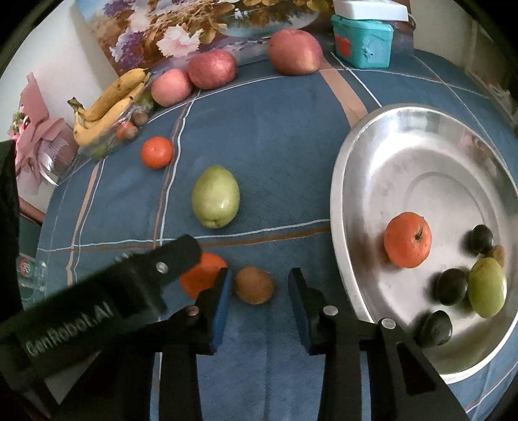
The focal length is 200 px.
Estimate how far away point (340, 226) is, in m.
0.104
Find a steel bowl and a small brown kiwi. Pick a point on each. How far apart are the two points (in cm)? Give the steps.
Steel bowl: at (409, 157), depth ≈ 13.3 cm
Small brown kiwi: at (254, 285), depth ≈ 11.7 cm
Difference in the image plane ≈ 16.8 cm
Depth difference = 13.3 - 11.7 = 1.6 cm
Straight-line distance = √(difference in the image plane² + depth difference²) = √(16.8² + 1.6²) = 16.9 cm
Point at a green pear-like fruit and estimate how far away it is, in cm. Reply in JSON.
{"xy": [216, 189], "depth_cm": 13.7}
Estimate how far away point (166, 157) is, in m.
0.199
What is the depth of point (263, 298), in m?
0.117
